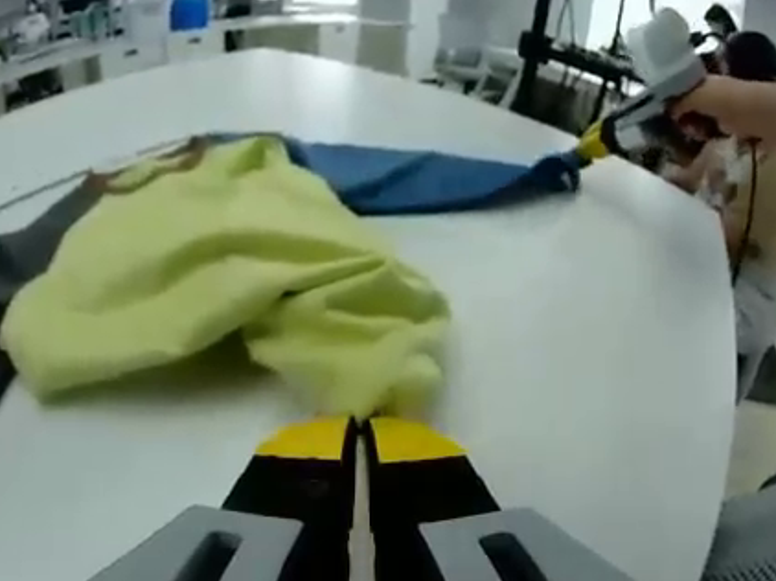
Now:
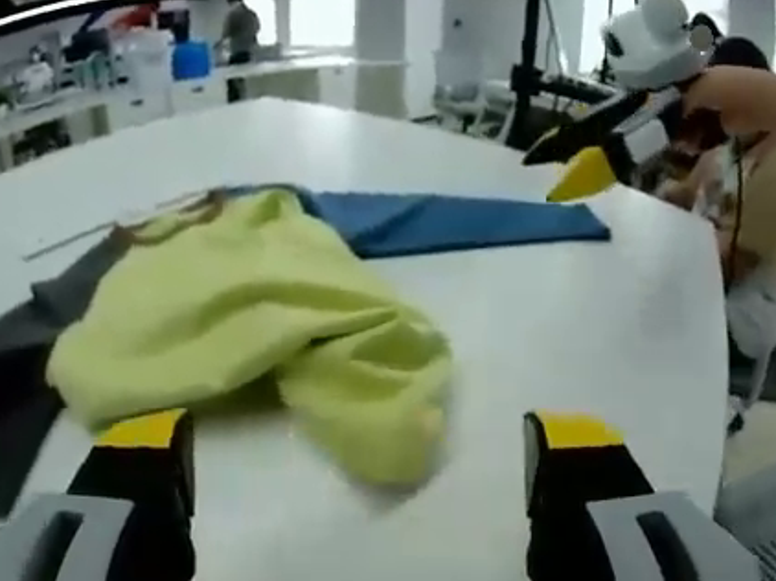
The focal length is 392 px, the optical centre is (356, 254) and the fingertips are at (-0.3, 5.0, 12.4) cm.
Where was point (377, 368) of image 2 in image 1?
[354, 322]
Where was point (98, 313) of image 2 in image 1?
[61, 265]
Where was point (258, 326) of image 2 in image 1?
[223, 281]
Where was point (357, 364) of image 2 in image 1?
[330, 318]
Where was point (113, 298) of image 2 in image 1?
[78, 249]
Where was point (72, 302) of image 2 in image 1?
[35, 255]
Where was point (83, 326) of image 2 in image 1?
[44, 279]
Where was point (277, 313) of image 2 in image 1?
[245, 267]
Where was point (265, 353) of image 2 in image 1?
[230, 311]
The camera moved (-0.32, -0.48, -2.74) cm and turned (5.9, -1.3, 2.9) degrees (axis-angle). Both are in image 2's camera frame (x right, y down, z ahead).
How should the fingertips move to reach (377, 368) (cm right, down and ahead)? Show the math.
In image 1: (354, 322)
Lens distortion: too large to triangulate
Estimated depth ~ 17.6 cm
Right of the camera ~ 1.0 cm
Down from the camera ~ 5.3 cm
From the fingertips = (right, down, depth) - fingertips = (1.0, 5.3, 17.6) - (-0.3, 5.0, 12.4) = (1.3, 0.3, 5.2) cm
Would closing now pinch that exact spot? no
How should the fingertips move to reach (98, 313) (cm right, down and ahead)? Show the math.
In image 1: (61, 265)
Lens distortion: too large to triangulate
Estimated depth ~ 24.7 cm
Right of the camera ~ -19.5 cm
Down from the camera ~ 4.5 cm
From the fingertips = (right, down, depth) - fingertips = (-19.5, 4.5, 24.7) - (-0.3, 5.0, 12.4) = (-19.2, -0.5, 12.3) cm
Would closing now pinch that exact spot? no
